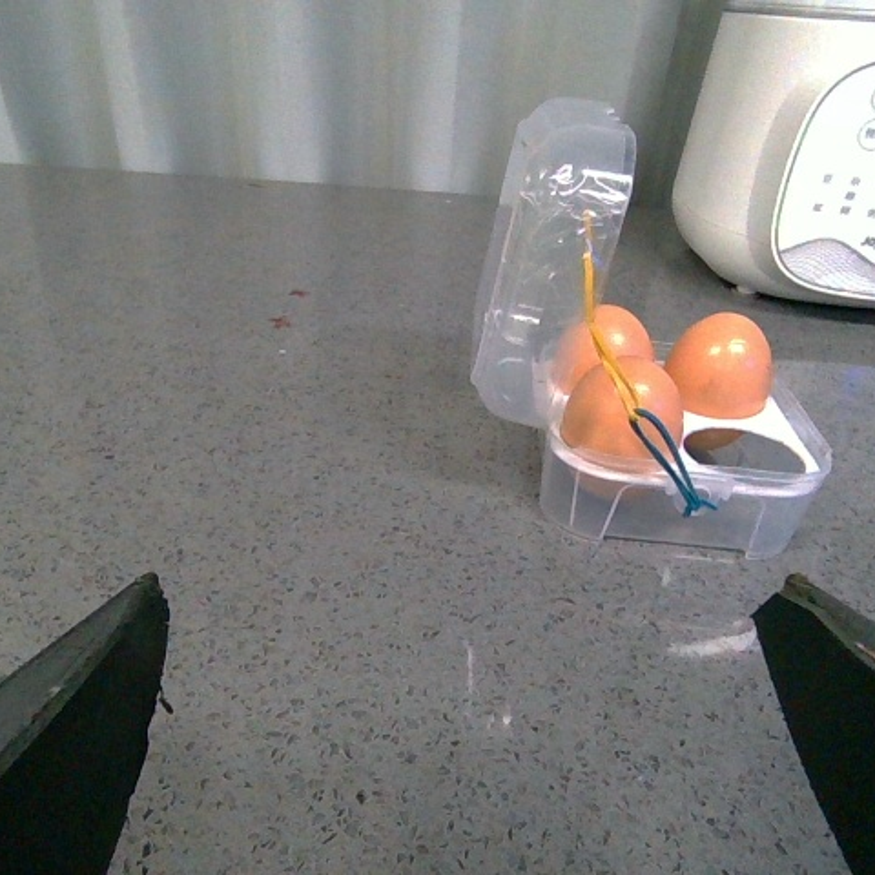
**Swiping the egg at (620,327) away from the gripper: left or right, from the camera's view?**
right

**Which direction, right or left, do you sweep the egg at (620,327) to get it closer to the gripper, as the camera sees it?**
left

